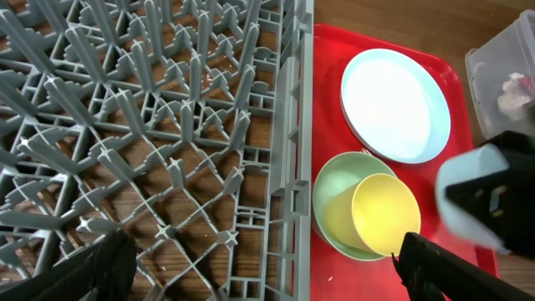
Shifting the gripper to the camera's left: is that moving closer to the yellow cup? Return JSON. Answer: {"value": "no"}
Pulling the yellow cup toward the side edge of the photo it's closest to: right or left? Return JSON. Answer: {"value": "right"}
